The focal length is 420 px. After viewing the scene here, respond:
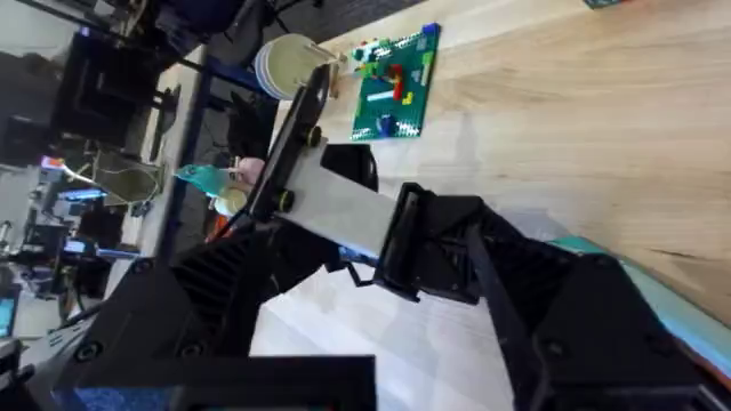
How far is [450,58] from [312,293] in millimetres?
427

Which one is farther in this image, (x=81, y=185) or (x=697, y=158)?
(x=81, y=185)

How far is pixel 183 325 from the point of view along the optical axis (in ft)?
0.386

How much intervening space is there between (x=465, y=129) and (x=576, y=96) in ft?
0.444

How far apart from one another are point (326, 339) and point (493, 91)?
433 mm

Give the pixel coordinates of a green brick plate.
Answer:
(415,104)

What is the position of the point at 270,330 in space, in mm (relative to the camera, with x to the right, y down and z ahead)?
(-188, 247, 786)

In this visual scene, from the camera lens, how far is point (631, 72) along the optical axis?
0.377 metres

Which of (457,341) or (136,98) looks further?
(136,98)

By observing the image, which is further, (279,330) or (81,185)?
(81,185)

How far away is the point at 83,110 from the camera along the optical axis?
222.4cm

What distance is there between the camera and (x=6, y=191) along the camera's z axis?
3.853 m

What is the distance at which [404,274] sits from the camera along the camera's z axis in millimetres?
367

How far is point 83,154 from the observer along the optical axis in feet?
7.337

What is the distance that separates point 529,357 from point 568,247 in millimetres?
280

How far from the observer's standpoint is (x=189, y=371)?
0.320 feet

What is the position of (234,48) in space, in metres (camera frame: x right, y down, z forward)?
(-1.027, -1.145, 3.166)

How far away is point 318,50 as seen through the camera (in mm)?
800
